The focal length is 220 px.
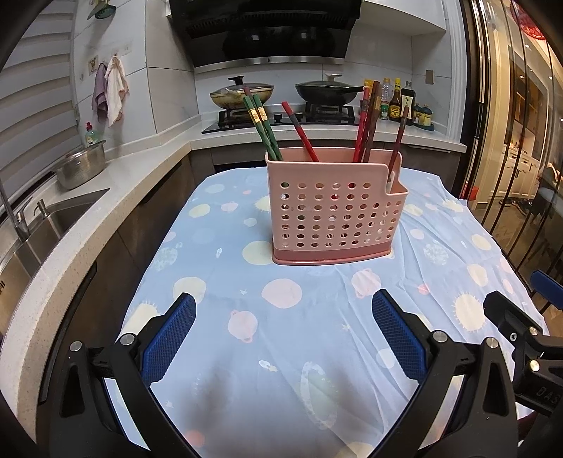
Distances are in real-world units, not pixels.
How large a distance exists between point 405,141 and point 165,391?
105.3 cm

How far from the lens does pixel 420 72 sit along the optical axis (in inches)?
36.31

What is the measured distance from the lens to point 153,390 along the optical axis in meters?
0.152

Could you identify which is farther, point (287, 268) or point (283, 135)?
point (283, 135)

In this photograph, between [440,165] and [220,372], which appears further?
[440,165]

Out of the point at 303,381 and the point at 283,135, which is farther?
the point at 283,135

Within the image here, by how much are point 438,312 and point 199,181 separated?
90.9 cm

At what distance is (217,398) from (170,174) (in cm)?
64.1

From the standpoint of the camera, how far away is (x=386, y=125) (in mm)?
903

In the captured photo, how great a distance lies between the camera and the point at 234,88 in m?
0.832

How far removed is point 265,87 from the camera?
2.824 ft

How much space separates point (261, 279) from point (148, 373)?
227 mm

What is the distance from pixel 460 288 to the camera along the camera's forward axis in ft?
0.772

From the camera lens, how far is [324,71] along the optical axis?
3.481 ft

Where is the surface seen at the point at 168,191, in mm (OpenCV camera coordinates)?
(-362, -119, 617)

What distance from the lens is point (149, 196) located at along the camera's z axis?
0.490 metres

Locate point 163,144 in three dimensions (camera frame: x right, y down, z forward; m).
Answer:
(-0.493, -0.349, 0.756)

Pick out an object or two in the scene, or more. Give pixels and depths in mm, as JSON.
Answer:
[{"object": "light holder", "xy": [334, 215], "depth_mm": 256}, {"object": "leaning chopstick", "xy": [300, 131], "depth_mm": 255}]
